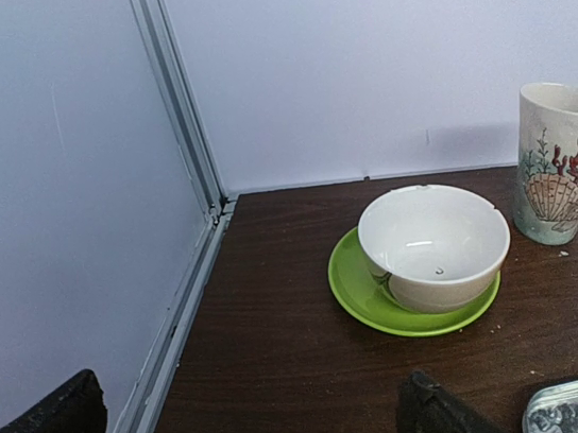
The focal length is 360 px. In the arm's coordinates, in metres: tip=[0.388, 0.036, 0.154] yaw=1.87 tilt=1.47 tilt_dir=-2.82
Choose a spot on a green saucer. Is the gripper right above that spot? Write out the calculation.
Green saucer: pixel (355, 288)
Going straight down, the gripper lands: below the picture
Offset right in the picture ≈ 0.061 m
Offset up in the picture ≈ 0.159 m
Picture right, in the arm's axes = (cos(yaw), sin(yaw)) = (cos(1.87), sin(1.87)) = (-0.295, 0.956)
Picture up, in the arm's axes = (-sin(yaw), cos(yaw)) = (-0.956, -0.295)
Move = offset right × picture right + offset up × picture up = 0.061 × (-0.295, 0.956) + 0.159 × (-0.956, -0.295) = (-0.170, 0.011) m
Target = tip + move = (0.388, 0.036) + (-0.170, 0.011) = (0.218, 0.047) m
Distance to move = √((-0.170)² + 0.011²) = 0.170 m
Lined up (within 0.02 m)? 0.170 ≥ 0.02, so no
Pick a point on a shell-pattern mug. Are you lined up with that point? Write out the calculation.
Shell-pattern mug: pixel (546, 189)
Going straight down, the gripper lands: below the picture
Offset right in the picture ≈ 0.253 m
Offset up in the picture ≈ 0.164 m
Picture right, in the arm's axes = (cos(yaw), sin(yaw)) = (cos(1.87), sin(1.87)) = (-0.295, 0.956)
Picture up, in the arm's axes = (-sin(yaw), cos(yaw)) = (-0.956, -0.295)
Move = offset right × picture right + offset up × picture up = 0.253 × (-0.295, 0.956) + 0.164 × (-0.956, -0.295) = (-0.231, 0.193) m
Target = tip + move = (0.388, 0.036) + (-0.231, 0.193) = (0.157, 0.229) m
Distance to move = √((-0.231)² + 0.193²) = 0.301 m
Lined up (within 0.02 m)? 0.301 ≥ 0.02, so no
